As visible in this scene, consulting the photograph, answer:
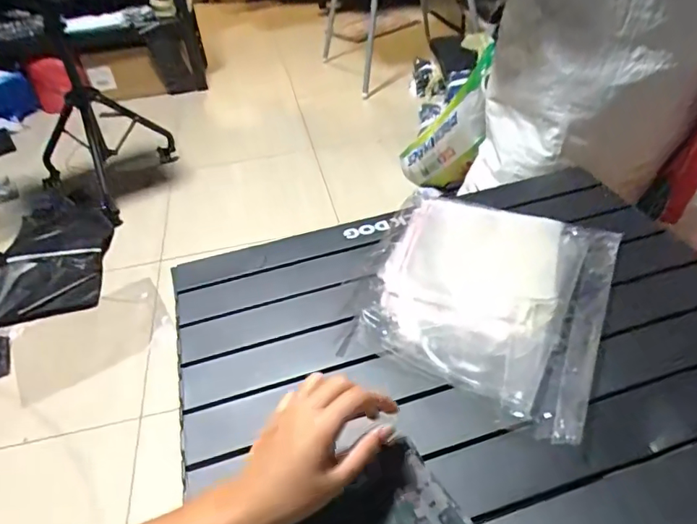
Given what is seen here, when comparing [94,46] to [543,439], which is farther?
[94,46]

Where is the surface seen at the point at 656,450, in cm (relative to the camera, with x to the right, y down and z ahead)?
(25.3, 15.4, 41.1)

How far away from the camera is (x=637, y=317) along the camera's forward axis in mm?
509

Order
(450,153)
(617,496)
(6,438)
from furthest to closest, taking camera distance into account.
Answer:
(450,153) > (6,438) > (617,496)

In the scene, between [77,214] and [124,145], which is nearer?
[77,214]

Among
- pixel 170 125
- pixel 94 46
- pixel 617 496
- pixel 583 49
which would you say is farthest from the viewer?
pixel 170 125

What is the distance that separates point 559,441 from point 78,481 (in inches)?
37.33

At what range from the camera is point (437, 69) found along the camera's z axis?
2026mm

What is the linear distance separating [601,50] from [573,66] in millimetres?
40

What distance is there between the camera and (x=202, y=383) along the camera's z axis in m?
0.495

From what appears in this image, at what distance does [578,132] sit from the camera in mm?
757

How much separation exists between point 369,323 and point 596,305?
0.236 meters

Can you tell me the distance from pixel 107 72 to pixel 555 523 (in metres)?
1.982

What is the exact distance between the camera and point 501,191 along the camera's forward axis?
2.330ft

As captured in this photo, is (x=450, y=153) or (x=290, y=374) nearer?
(x=290, y=374)

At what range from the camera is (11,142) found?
2046mm

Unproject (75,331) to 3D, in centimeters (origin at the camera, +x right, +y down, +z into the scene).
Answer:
(-65.1, 16.5, 119.7)

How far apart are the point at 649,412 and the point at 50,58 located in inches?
79.05

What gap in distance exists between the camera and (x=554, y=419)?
42.9 cm

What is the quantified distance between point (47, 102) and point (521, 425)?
6.827ft

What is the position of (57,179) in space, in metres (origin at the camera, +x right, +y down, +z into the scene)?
(-0.973, -0.274, 1.679)

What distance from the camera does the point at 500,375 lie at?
46.7cm

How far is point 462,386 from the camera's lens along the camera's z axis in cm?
46.8
